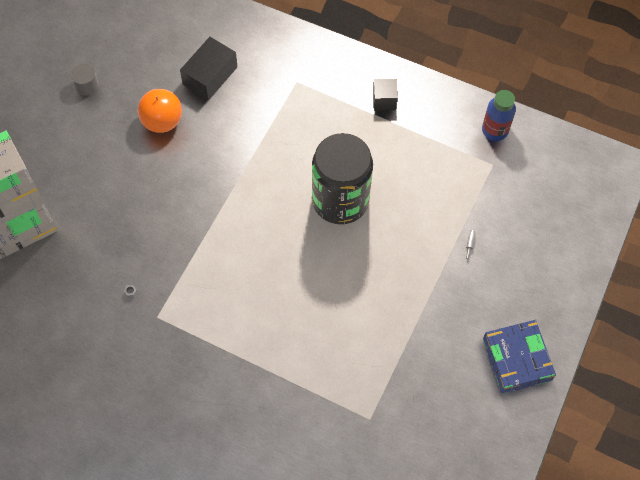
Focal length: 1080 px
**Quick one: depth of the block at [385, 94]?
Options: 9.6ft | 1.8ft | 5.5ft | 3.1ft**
5.5ft

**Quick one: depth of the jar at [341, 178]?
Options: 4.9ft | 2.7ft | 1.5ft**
4.9ft

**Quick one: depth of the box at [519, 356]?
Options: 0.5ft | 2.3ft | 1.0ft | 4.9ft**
4.9ft

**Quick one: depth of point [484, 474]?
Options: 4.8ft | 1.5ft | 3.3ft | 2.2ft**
4.8ft

